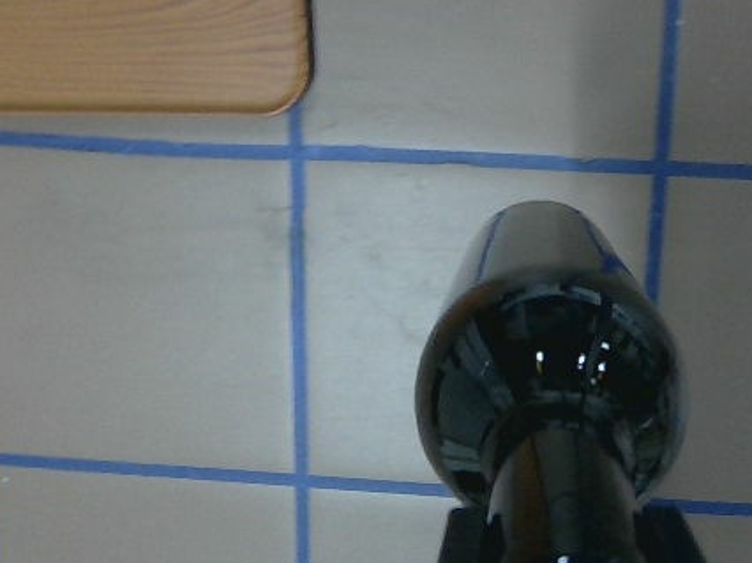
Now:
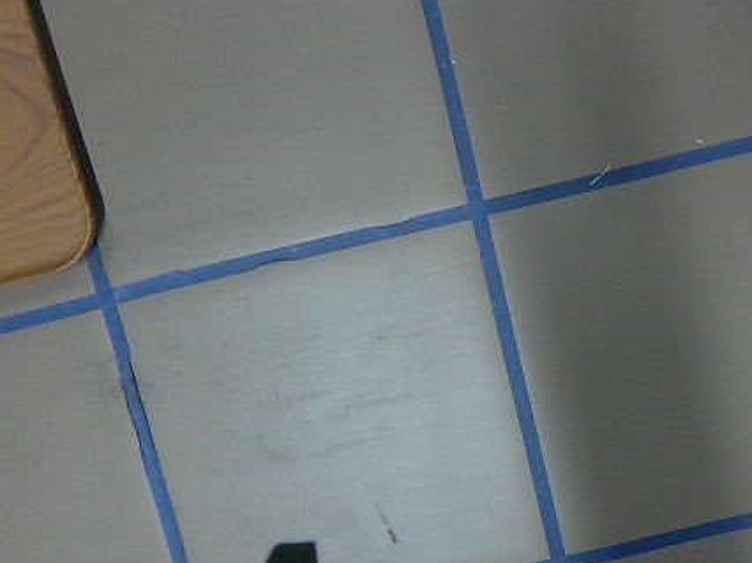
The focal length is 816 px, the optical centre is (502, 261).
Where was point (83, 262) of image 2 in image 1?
[285, 114]
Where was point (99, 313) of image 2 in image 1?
[286, 163]
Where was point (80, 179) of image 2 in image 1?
[305, 37]
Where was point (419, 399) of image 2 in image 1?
hidden
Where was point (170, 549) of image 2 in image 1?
[291, 390]
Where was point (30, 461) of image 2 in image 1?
[189, 279]
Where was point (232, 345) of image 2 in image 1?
[398, 227]
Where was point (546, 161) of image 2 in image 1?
[737, 140]
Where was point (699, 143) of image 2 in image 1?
out of view
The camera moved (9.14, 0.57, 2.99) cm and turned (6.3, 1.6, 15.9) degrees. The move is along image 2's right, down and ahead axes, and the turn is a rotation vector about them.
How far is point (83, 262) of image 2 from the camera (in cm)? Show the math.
Match in image 1: (285, 114)
Lens distortion: small
Corrected for the turn = (285, 114) rotated by (-6.3, -1.6, -15.9) degrees = (243, 271)
Parallax in x = 243 − 83 = 160 px
Pixels from centre = 243 − 502 = -259 px
Depth = (focal length × move right − pixels from centre × move ahead) ÷ parallax = (816 × 9.14 − (-259) × 2.99) ÷ 160 = (7458.24 − (-774.41)) ÷ 160 = 8232.65 ÷ 160 = 51.5 cm
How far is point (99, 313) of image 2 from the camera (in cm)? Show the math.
Match in image 1: (286, 163)
Lens distortion: small
Corrected for the turn = (286, 163) rotated by (-6.3, -1.6, -15.9) degrees = (256, 318)
Parallax in x = 256 − 99 = 157 px
Pixels from centre = 256 − 502 = -246 px
Depth = (focal length × move right − pixels from centre × move ahead) ÷ parallax = (816 × 9.14 − (-246) × 2.99) ÷ 157 = (7458.24 − (-735.54)) ÷ 157 = 8193.78 ÷ 157 = 52.2 cm
